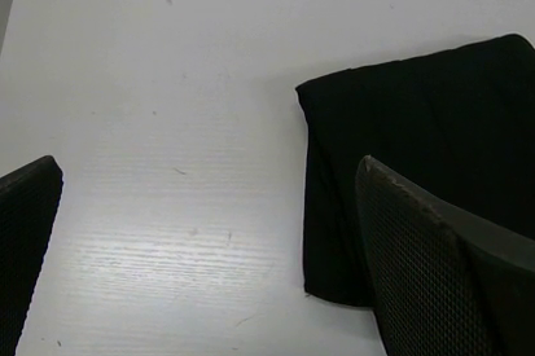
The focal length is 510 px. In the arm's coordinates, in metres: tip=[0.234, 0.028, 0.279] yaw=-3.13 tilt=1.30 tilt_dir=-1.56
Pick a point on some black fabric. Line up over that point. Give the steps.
Black fabric: pixel (474, 121)
Spot straight below the gripper: (221, 268)
Error right in the picture ≈ 0.211 m
Error up in the picture ≈ 0.117 m
Picture right, in the arm's axes = (cos(yaw), sin(yaw)) = (cos(-3.13), sin(-3.13)) = (-1.000, -0.012)
Picture up, in the arm's axes = (-sin(yaw), cos(yaw)) = (0.012, -1.000)
Move = error right × picture right + error up × picture up = 0.211 × (-1.000, -0.012) + 0.117 × (0.012, -1.000) = (-0.210, -0.120) m
New position = tip + move = (0.234, 0.028) + (-0.210, -0.120) = (0.024, -0.092) m
Length of the move = √((-0.210)² + (-0.120)²) = 0.242 m
Lined up already (within 0.02 m)? 0.242 ≥ 0.02, so no
